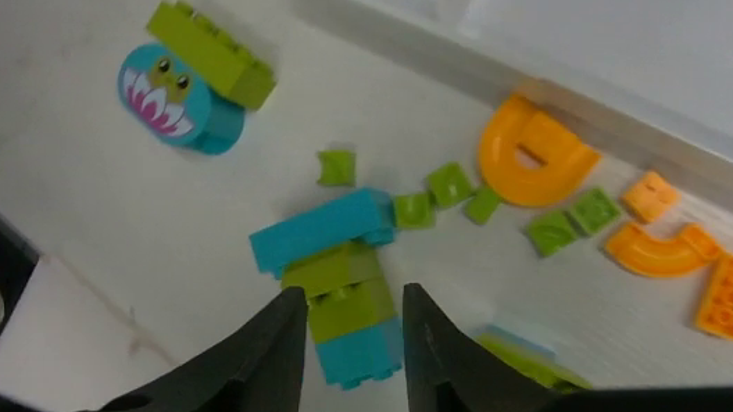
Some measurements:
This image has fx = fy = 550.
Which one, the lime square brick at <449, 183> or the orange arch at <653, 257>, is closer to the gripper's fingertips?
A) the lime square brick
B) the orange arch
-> A
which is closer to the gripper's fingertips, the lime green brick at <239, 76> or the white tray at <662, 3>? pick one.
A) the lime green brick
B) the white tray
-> A
